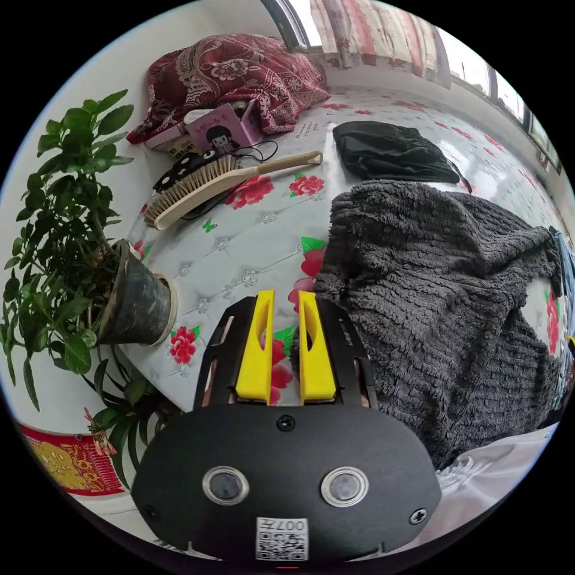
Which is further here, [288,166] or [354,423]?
[288,166]

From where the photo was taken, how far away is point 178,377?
0.294 meters

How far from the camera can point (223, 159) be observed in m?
0.387

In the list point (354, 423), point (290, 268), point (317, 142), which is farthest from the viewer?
point (317, 142)

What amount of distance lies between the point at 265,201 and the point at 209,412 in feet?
1.409

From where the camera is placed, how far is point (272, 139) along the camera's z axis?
51.0 centimetres

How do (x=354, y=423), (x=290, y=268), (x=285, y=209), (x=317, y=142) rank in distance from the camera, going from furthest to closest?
1. (x=317, y=142)
2. (x=285, y=209)
3. (x=290, y=268)
4. (x=354, y=423)

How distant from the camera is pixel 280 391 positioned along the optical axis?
0.249m

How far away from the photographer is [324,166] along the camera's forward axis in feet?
1.256

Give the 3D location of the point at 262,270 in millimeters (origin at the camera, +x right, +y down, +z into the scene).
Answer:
(-57, -42, 324)

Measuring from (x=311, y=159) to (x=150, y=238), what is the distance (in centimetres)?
63.9

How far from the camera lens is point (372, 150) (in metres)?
0.312

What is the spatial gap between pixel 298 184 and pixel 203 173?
0.285m

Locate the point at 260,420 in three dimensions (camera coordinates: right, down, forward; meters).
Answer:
(-0.010, 0.044, 0.047)

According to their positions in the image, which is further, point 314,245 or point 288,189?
point 288,189

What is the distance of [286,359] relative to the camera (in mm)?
266

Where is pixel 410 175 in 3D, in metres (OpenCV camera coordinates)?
(0.311, -0.301, 0.309)

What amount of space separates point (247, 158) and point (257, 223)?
358mm

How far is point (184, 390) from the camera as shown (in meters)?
0.282

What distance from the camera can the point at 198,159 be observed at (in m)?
0.412

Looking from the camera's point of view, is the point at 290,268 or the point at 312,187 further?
the point at 312,187

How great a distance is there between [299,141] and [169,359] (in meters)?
0.777

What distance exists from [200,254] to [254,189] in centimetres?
22.9
